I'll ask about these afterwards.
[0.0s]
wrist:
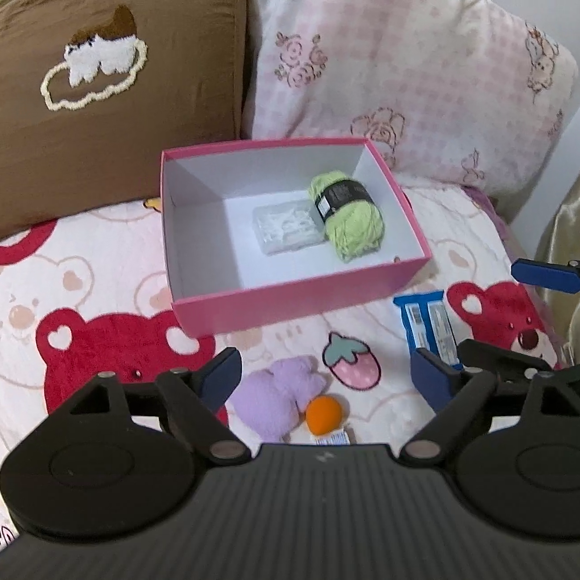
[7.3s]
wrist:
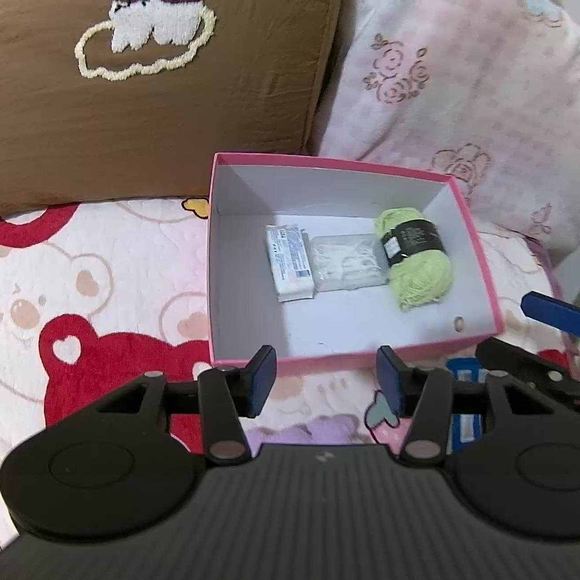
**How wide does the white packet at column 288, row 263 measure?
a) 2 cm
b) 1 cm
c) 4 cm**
c

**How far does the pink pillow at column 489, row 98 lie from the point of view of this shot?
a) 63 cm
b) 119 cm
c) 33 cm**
c

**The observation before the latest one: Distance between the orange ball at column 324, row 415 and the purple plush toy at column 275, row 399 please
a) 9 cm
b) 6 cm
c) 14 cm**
b

